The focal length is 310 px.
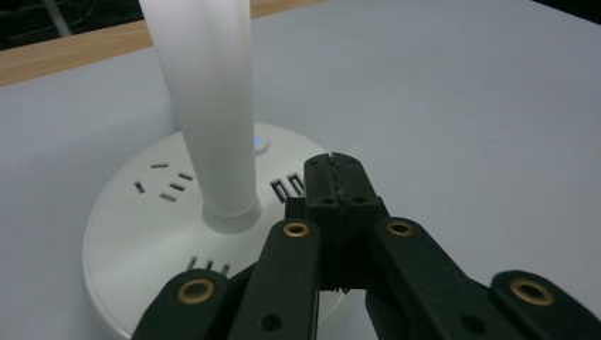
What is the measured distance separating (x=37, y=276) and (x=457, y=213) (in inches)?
8.39

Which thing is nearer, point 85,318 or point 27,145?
point 85,318

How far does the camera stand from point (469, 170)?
0.656 ft

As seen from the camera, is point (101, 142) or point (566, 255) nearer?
point (566, 255)

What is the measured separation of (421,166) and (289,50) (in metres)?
0.160

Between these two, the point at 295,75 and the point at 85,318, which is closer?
the point at 85,318

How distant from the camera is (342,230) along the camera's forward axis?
2.93 inches

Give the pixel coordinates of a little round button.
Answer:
[261, 143]

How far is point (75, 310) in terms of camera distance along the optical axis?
12.8cm

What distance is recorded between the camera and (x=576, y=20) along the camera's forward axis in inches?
15.17

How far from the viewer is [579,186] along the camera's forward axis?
0.655 feet

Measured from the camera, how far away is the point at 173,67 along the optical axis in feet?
0.231

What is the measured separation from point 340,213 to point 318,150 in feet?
0.295

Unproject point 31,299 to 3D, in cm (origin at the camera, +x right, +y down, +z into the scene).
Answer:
(-11.4, 5.5, 13.0)

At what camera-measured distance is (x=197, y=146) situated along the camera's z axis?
0.091 m

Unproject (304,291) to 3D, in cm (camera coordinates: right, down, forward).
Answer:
(0.1, 2.1, 5.3)

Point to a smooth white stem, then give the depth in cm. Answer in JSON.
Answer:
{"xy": [209, 106], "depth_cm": 7.9}

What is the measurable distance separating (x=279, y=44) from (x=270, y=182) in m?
0.187

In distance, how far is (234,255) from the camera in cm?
11.8
